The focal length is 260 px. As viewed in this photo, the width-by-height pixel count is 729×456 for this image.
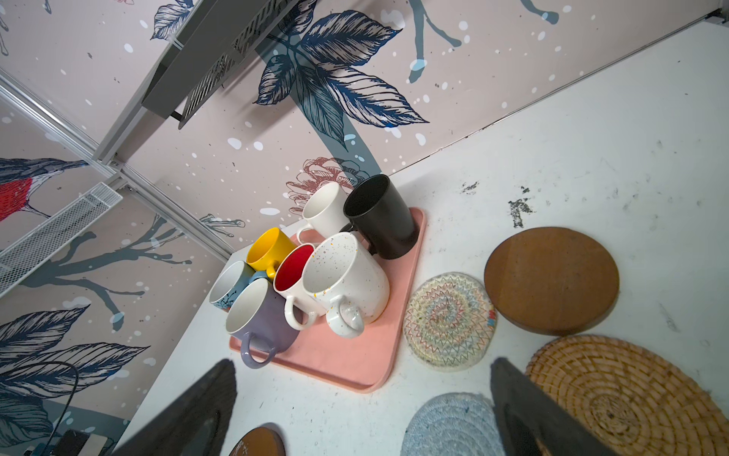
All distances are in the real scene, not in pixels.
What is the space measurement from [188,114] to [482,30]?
51.5cm

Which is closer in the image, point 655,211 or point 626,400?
point 626,400

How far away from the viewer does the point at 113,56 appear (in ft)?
1.786

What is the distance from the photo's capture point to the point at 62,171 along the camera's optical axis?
63.0 centimetres

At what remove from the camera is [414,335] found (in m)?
0.296

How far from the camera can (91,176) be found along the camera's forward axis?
2.205 ft

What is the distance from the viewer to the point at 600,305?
212mm

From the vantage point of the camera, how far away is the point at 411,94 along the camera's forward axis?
1.664 ft

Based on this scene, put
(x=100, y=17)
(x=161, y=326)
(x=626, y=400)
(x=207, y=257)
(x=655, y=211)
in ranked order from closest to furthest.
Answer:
1. (x=626, y=400)
2. (x=655, y=211)
3. (x=100, y=17)
4. (x=161, y=326)
5. (x=207, y=257)

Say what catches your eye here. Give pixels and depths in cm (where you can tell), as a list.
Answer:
- pink tray (355, 355): 32.8 cm
- golden rattan coaster (627, 394): 17.8 cm
- cream rope coaster (447, 321)
- grey-blue crochet coaster (449, 426): 22.8 cm

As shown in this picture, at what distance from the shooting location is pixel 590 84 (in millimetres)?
392

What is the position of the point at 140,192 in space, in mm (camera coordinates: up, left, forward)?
(87, 643, 736)

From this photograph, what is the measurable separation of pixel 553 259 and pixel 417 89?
381 mm

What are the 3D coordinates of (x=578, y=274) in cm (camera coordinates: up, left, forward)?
(-4.3, -19.8, 23.5)

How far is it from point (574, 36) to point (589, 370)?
0.471m

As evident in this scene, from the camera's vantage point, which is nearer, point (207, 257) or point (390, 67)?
point (390, 67)

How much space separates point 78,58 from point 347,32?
1.978 feet

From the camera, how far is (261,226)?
0.813 metres
